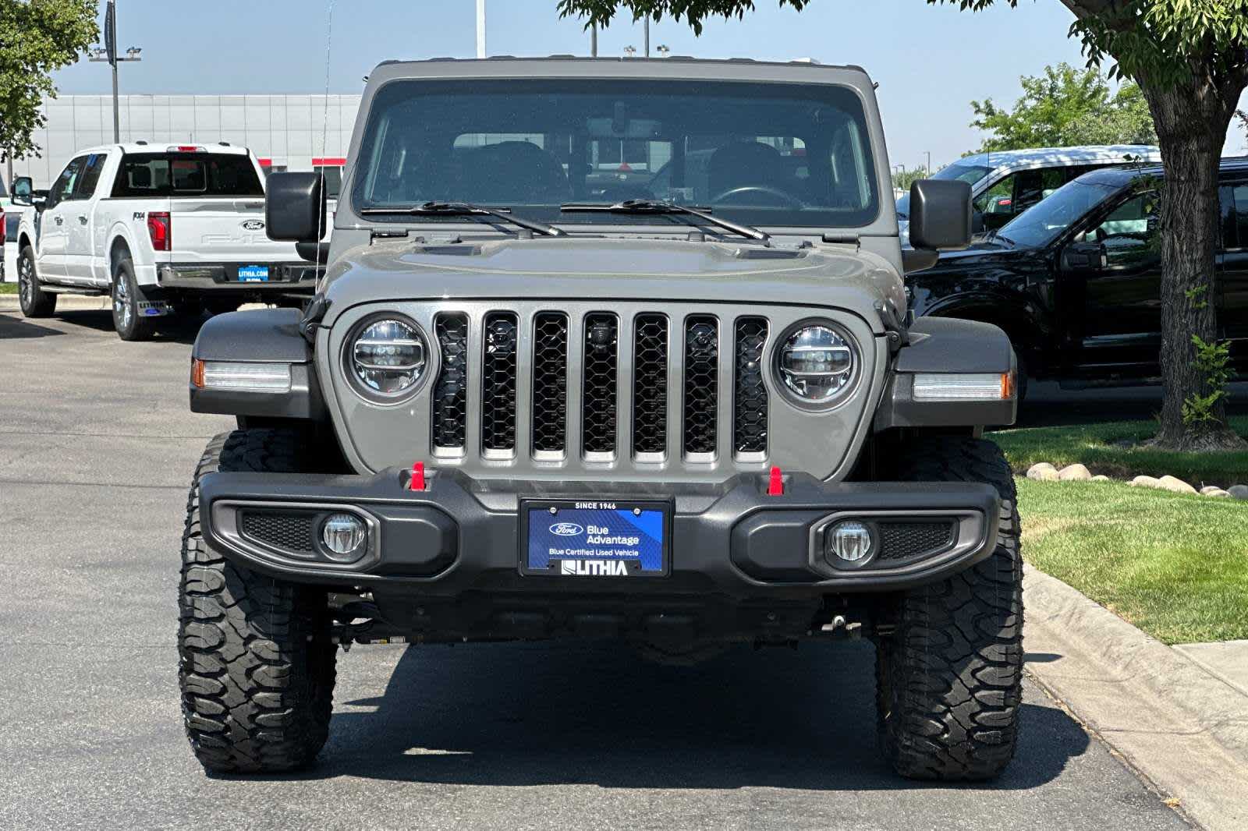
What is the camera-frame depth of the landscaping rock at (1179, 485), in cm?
1157.0
